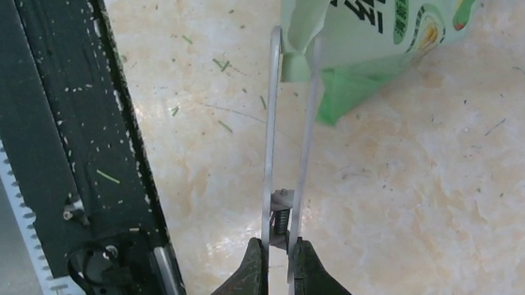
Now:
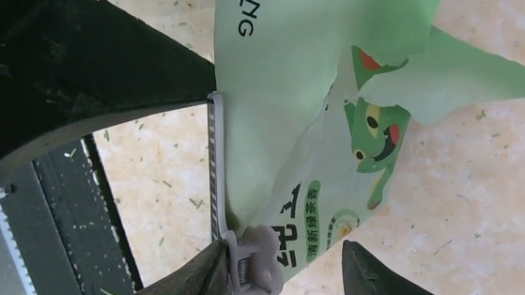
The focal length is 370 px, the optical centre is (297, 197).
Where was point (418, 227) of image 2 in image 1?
[471, 103]
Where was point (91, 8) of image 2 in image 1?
moved
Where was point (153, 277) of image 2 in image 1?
[163, 157]
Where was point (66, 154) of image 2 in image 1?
out of view
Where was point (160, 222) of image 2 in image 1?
[175, 86]
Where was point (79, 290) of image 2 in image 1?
[69, 170]
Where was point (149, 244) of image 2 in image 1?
[161, 115]
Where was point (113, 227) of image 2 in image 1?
[116, 92]
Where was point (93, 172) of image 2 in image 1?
[94, 20]
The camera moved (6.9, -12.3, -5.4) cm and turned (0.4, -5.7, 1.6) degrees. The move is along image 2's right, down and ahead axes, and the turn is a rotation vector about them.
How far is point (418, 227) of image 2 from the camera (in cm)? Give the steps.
In image 1: (471, 103)
Lens distortion: small
With the camera's turn undone = (471, 103) rotated by (-0.4, 5.7, -1.6) degrees = (515, 95)
Parallax in y = 95 − 227 = -132 px
Pixels from centre = 95 − 197 = -102 px
Depth = (focal length × move down − pixels from centre × move ahead) ÷ parallax = (370 × (-12.3) − (-102) × (-5.4)) ÷ (-132) = (-4551 − 550.8) ÷ (-132) = -5101.8 ÷ (-132) = 38.6 cm
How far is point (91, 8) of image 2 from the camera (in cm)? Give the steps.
In image 1: it moved, so can't triangulate
Depth by eye ≈ 14.0 cm
